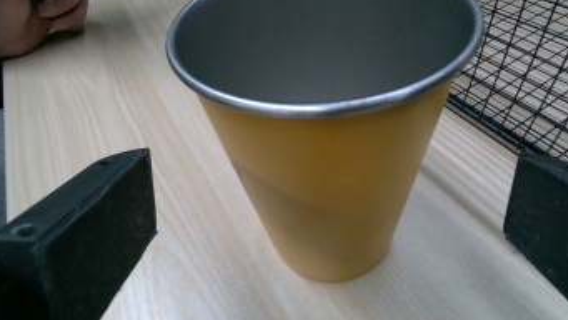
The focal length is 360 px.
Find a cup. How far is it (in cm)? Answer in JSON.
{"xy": [323, 115], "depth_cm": 7.3}
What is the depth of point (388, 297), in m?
0.154
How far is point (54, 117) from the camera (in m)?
0.265
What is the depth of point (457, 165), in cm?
19.9
